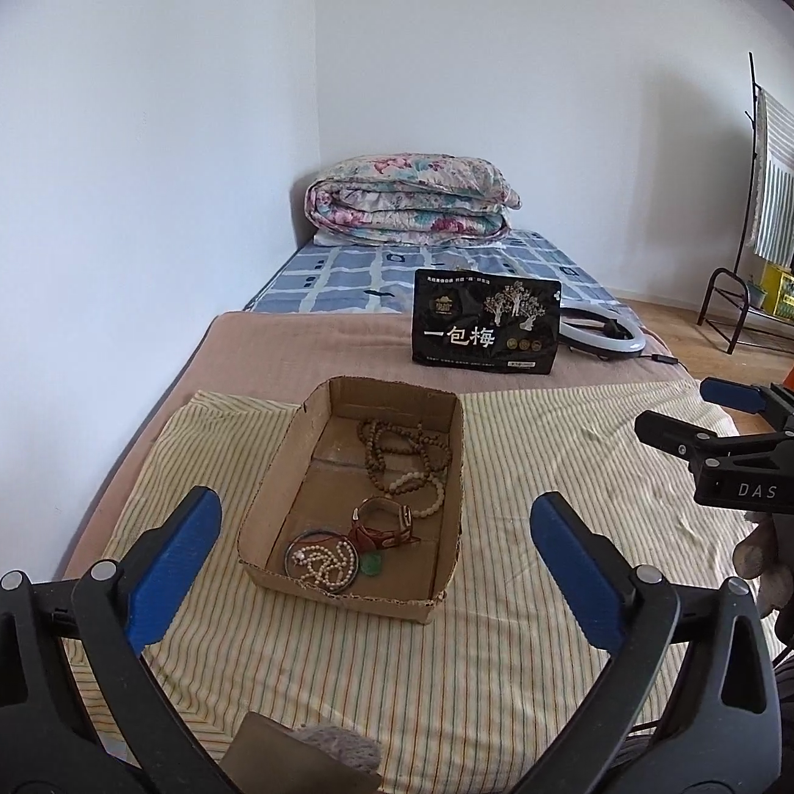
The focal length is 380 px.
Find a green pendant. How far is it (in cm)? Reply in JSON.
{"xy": [369, 567], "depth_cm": 31.1}
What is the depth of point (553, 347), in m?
0.542
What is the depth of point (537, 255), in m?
1.219
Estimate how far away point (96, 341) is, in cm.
38.3
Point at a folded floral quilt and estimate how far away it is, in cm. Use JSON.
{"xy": [408, 196], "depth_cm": 114.9}
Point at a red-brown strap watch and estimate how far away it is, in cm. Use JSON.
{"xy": [383, 526], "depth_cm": 35.1}
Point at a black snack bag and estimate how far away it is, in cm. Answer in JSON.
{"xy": [487, 330], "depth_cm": 55.9}
